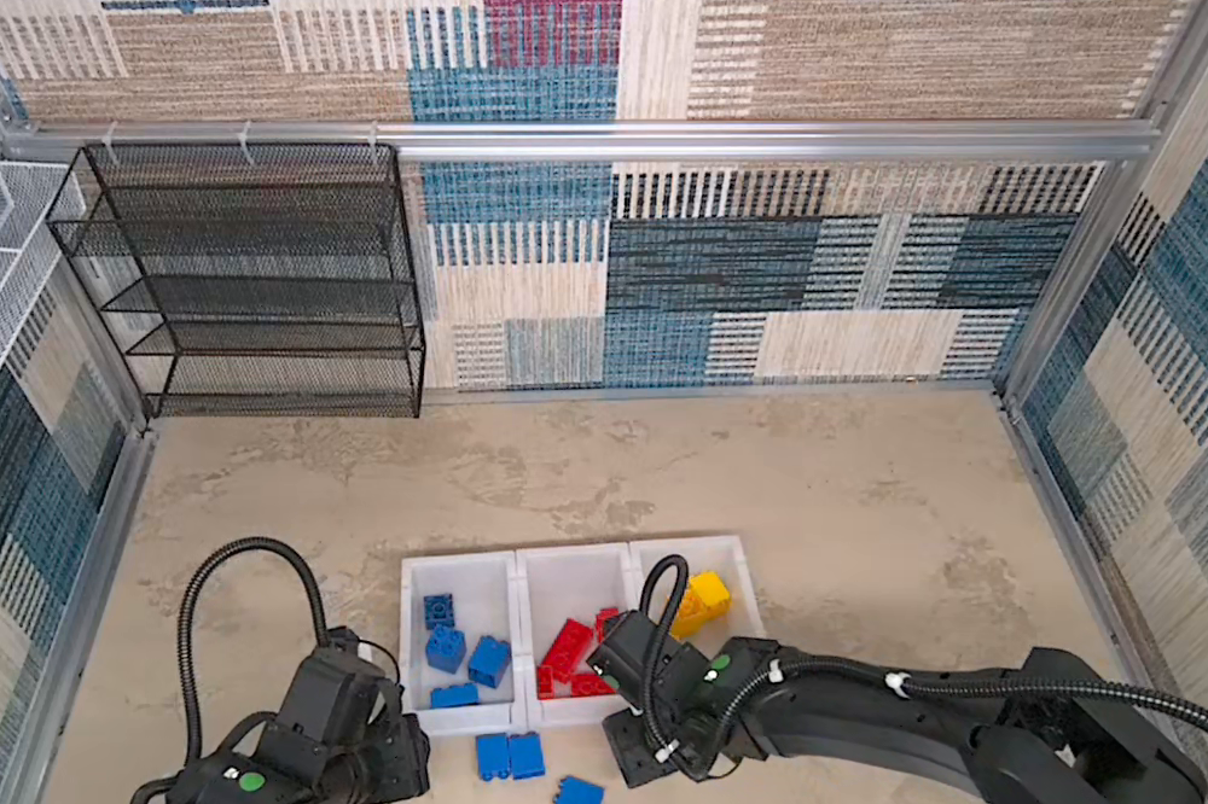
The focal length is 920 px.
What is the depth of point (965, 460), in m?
1.16
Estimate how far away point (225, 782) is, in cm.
58.4
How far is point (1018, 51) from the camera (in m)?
0.91
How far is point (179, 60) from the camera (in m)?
0.90
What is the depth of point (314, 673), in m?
0.64
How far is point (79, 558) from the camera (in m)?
1.13
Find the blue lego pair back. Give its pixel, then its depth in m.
(516, 757), 0.903 m
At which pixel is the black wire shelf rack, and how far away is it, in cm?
(234, 279), 111.4 cm
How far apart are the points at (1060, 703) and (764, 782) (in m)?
0.42
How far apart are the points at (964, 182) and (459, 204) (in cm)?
57.3
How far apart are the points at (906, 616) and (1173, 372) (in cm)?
37.3
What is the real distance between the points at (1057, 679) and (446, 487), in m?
0.76
